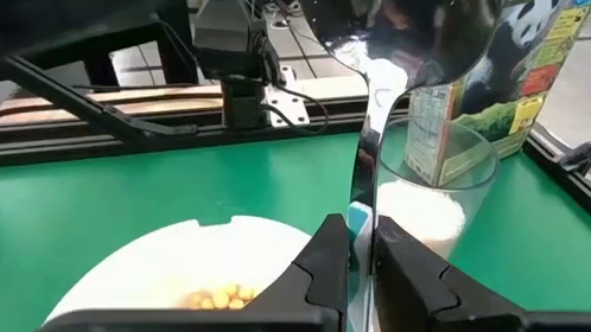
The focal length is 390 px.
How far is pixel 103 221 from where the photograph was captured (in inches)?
16.31

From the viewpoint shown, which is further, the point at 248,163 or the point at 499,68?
the point at 248,163

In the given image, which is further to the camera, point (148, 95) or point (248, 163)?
point (148, 95)

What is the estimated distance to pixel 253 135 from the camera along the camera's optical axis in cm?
52.4

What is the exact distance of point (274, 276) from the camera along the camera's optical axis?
29.5 cm

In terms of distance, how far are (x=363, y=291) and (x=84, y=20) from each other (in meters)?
0.11

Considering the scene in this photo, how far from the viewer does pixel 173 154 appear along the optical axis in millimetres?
507

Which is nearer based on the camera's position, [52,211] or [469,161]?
[469,161]

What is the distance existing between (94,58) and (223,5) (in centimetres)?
46.3

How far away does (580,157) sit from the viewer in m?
0.45

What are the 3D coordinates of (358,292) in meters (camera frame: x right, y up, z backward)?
(0.017, -0.034, -0.102)

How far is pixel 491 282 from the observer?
344mm

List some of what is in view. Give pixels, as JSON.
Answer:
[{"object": "metal spoon", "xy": [374, 117]}]

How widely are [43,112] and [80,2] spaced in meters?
0.55

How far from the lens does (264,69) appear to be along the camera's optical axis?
18.67 inches

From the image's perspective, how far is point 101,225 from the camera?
0.41 m

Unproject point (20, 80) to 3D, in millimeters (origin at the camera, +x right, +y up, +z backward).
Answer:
(-291, 92, -429)

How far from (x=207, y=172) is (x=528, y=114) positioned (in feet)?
1.31
